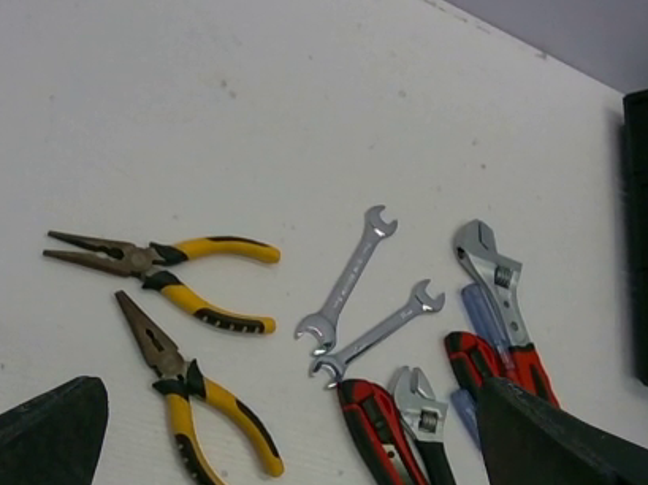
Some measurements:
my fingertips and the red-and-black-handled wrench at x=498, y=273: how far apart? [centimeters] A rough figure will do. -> The fingertips are 44 centimeters from the red-and-black-handled wrench at x=498, y=273.
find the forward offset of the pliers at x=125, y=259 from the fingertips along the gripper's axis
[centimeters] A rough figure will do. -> That'd be 22 centimeters.
